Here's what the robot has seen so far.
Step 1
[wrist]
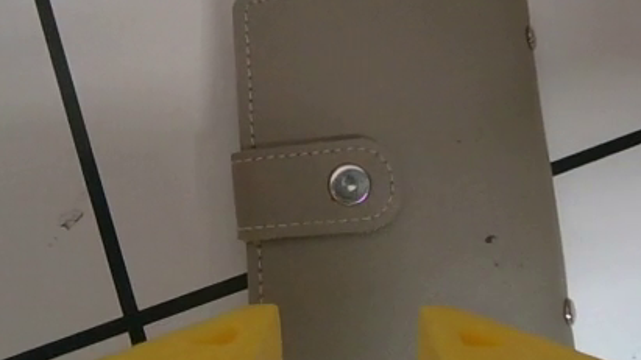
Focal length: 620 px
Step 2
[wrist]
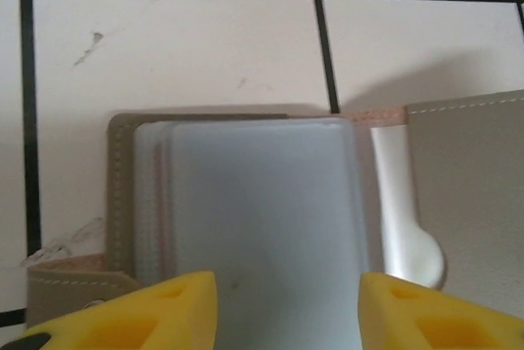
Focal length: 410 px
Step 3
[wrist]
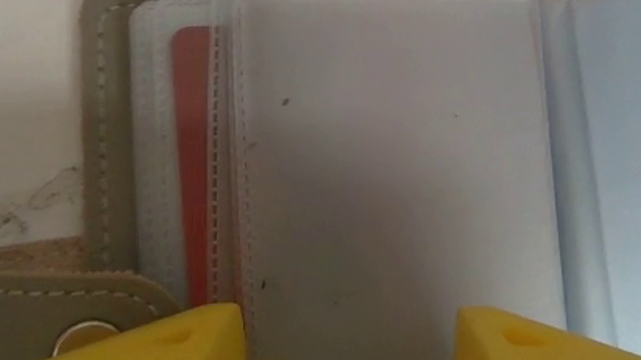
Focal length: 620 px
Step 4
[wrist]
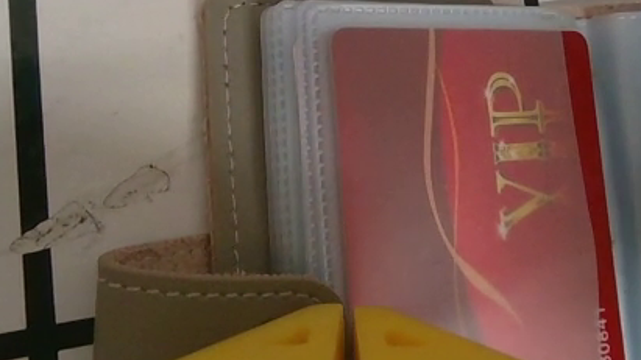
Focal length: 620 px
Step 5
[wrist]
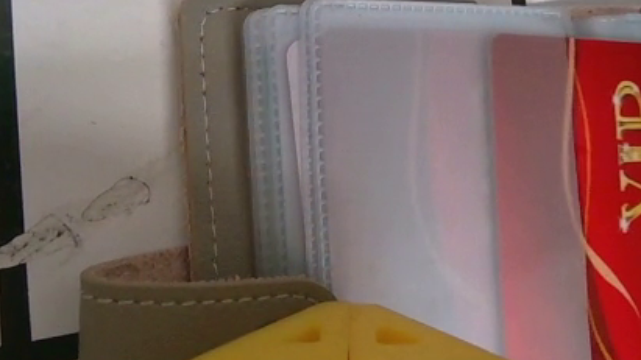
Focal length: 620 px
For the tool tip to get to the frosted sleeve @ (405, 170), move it 1.0 centimeters to the right, 1.7 centimeters up and 2.0 centimeters forward.
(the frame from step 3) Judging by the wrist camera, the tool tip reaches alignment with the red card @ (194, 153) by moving up.
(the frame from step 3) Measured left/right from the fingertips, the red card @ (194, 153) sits 2.4 centimeters to the left.
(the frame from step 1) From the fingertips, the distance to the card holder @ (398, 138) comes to 7.5 centimeters.
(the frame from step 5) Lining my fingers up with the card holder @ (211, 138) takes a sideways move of 2.2 centimeters to the left.
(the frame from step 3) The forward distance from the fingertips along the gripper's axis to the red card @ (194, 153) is 1.4 centimeters.
